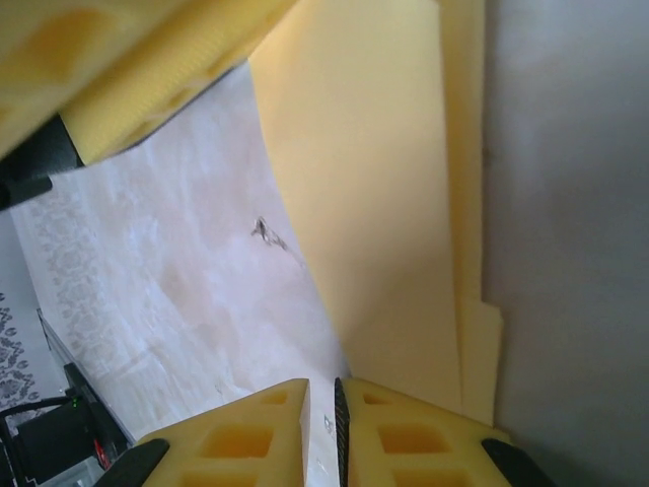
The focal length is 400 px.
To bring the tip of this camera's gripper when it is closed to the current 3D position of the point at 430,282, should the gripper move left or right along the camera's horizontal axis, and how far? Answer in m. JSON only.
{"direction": "right", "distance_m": 0.018}

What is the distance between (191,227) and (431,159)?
9.6cm

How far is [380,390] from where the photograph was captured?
8.2 cm

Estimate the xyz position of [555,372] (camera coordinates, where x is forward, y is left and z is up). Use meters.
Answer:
(0.059, -0.034, -0.019)

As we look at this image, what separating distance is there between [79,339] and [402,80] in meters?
0.434

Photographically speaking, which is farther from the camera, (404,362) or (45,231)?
(45,231)

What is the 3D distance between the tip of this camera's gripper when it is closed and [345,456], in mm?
16

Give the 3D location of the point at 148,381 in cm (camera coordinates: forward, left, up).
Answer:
(23.7, 10.5, -8.0)

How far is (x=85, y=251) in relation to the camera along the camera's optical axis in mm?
267

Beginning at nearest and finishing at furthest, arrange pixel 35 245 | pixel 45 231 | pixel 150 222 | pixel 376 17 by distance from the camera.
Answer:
pixel 376 17, pixel 150 222, pixel 45 231, pixel 35 245

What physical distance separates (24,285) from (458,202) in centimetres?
75.1

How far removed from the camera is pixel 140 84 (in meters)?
0.070

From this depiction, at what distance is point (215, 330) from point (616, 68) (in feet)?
0.436

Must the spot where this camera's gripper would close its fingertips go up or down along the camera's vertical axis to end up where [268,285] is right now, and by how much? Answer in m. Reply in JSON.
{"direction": "up", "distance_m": 0.025}

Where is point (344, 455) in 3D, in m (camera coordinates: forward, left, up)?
(0.081, -0.004, -0.043)

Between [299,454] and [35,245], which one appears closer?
[299,454]

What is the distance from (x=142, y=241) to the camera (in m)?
0.177

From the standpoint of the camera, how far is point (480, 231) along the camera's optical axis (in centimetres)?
6.1

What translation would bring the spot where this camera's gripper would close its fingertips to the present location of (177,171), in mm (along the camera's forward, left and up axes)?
(39, 49, 60)

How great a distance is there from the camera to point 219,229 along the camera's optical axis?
121 mm

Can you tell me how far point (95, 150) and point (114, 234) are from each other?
143 millimetres

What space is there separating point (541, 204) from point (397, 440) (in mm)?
47

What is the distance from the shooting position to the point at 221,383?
15.3 centimetres

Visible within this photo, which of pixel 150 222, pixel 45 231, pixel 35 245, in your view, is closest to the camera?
pixel 150 222

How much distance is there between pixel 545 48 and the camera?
0.160ft

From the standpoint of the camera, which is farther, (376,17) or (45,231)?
(45,231)

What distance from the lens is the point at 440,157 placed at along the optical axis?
62 mm
